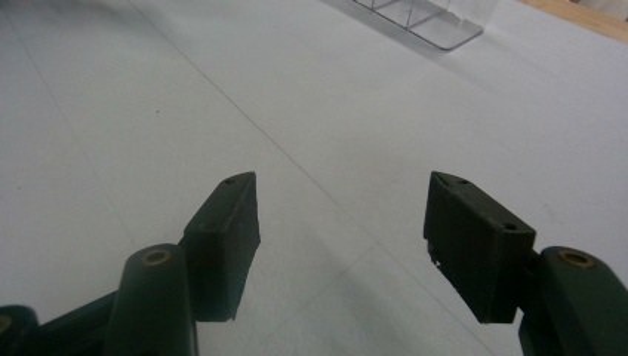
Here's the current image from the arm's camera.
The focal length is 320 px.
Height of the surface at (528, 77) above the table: 0.0 centimeters
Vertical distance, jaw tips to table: 5.3 centimeters
